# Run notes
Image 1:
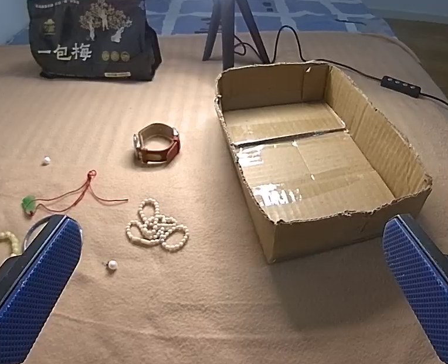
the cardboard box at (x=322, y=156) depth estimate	0.42 m
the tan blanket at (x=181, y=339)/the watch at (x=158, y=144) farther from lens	The watch
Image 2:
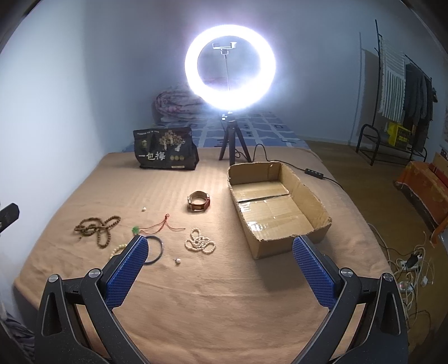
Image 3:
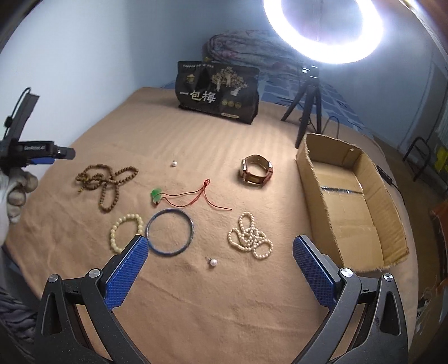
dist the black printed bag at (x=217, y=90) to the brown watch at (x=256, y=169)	0.25 m
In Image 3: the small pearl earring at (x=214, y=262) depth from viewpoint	0.20 m
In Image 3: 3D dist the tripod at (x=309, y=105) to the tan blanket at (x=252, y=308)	0.41 m
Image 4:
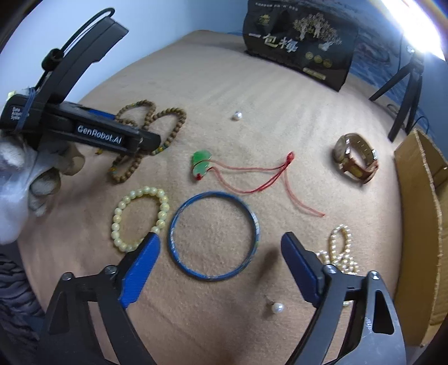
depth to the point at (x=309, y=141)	0.17 m
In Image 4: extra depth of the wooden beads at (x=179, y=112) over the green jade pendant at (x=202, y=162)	0.04 m
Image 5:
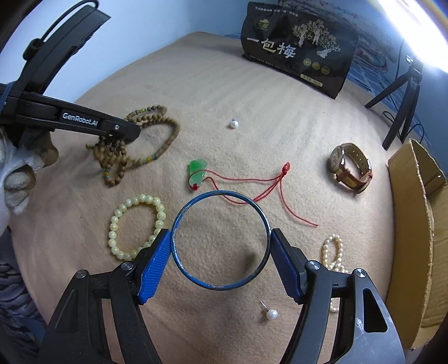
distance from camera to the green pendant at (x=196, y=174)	0.16 m
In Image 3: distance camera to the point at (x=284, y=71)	0.88 m
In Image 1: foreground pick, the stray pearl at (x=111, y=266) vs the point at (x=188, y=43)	The stray pearl at (x=111, y=266)
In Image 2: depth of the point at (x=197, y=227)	0.37 m
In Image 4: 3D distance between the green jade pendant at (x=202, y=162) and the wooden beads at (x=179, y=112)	0.09 m
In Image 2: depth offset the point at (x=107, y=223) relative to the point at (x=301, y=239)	0.28 m
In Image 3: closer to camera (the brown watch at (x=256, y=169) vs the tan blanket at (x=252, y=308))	The tan blanket
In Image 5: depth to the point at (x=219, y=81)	0.25 m
